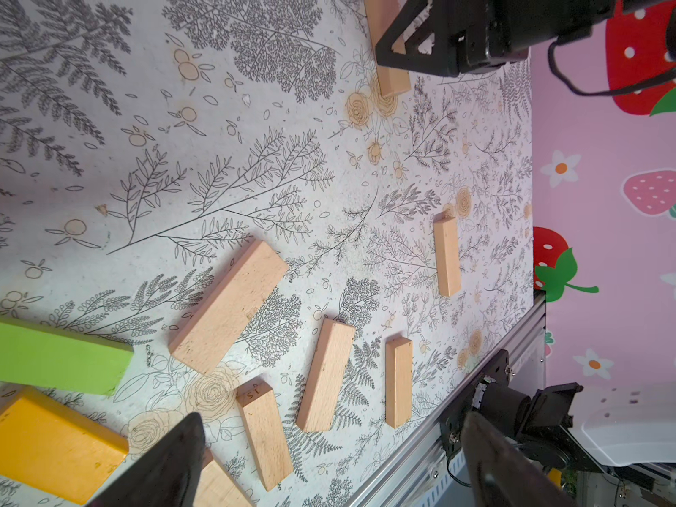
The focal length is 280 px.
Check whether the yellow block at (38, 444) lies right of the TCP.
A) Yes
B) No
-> B
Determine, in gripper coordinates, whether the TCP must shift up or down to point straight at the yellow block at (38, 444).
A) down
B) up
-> A
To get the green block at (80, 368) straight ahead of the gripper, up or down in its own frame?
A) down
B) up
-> A
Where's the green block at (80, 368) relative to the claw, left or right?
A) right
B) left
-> B
